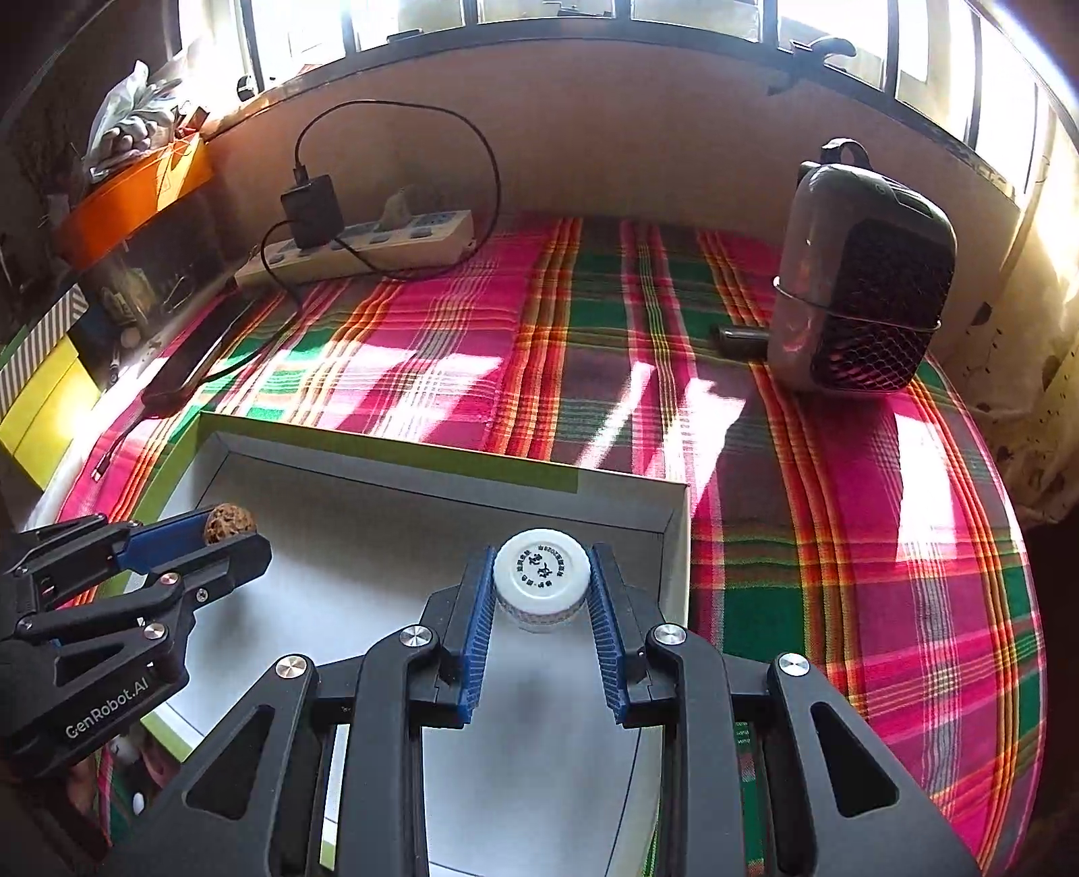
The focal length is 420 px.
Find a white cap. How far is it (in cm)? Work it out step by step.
Pixel: (541, 571)
Opposite edges: (531, 530), (555, 624)
Size in the image = sqrt((555 - 531)^2 + (624 - 530)^2) = 97 px
Physical size ≈ 2.7 cm
Distance = focal length * physical size / size in the image = 420 * 2.7 / 97 = 11.7 cm
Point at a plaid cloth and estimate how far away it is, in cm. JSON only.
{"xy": [856, 534], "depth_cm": 14.8}
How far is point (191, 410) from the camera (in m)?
0.227
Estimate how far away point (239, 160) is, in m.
0.325
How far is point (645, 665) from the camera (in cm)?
7.0
